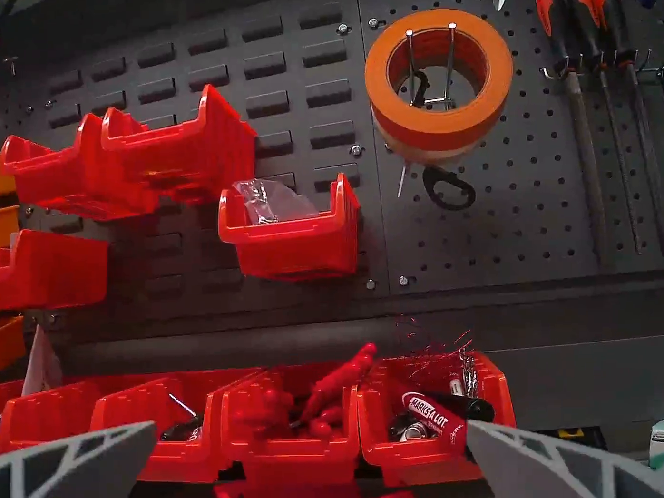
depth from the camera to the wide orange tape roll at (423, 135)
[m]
0.361 m
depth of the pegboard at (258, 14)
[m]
0.544 m
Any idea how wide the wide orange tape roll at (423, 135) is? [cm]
11.6 cm
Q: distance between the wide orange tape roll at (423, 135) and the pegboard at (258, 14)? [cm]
32.8 cm
